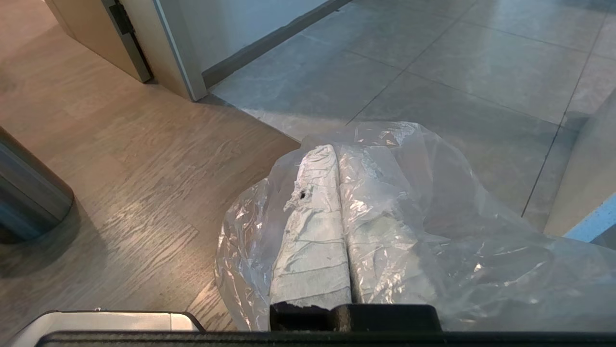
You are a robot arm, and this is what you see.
<question>Camera distance of the spot at pixel (602, 46)?
1) 638cm
2) 1328cm
3) 306cm
4) 147cm</question>
<answer>4</answer>
<question>Let me know whether the spot at pixel (482, 18) is farther from the camera than 76cm.
1) Yes
2) No</question>
<answer>1</answer>
<question>depth of the spot at pixel (211, 243)
1) 132cm
2) 86cm</question>
<answer>2</answer>
<question>closer to camera: the spot at pixel (92, 28) or the spot at pixel (491, 159)?
1) the spot at pixel (491, 159)
2) the spot at pixel (92, 28)</question>
<answer>1</answer>
